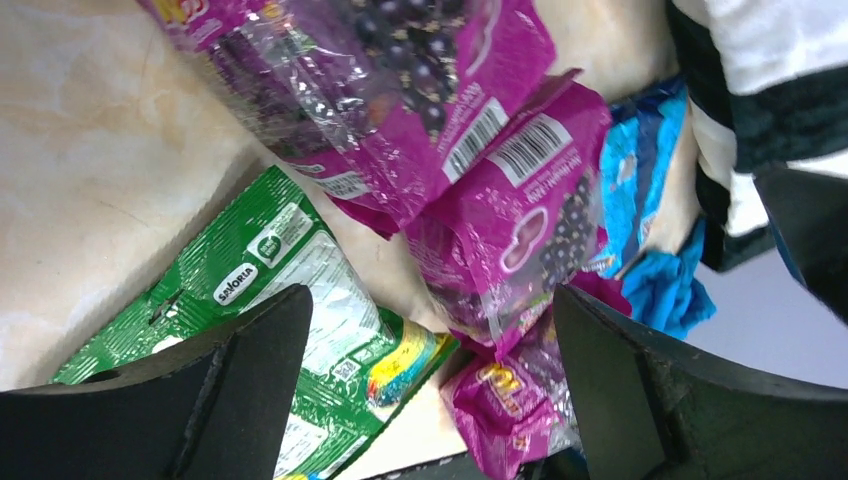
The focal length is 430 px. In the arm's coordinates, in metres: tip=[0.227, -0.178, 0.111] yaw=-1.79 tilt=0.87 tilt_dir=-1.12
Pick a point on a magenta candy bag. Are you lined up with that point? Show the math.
Magenta candy bag: pixel (507, 397)
Going straight down, the gripper lands at: (320, 237)
Offset right in the image ~ 0.108 m
Offset up in the image ~ -0.135 m
Image right, in the arm's axes = (cos(yaw), sin(yaw)) = (cos(-1.79), sin(-1.79)) = (-0.217, -0.976)
Image up, in the arm's axes = (-sin(yaw), cos(yaw)) = (0.976, -0.217)
Move = offset right * image right + offset up * image up = 0.108 * (-0.217, -0.976) + (-0.135) * (0.976, -0.217) = (-0.155, -0.076) m
Goal = tip + move = (0.227, -0.178) + (-0.155, -0.076) = (0.072, -0.254) m
Distance to move = sqrt((-0.155)**2 + (-0.076)**2) = 0.173 m
Lined up (within 0.02 m)? 0.173 >= 0.02, so no
